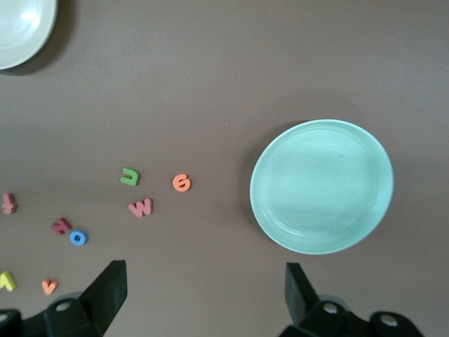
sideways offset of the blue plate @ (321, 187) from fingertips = right by 15cm
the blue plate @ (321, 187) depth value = 40cm
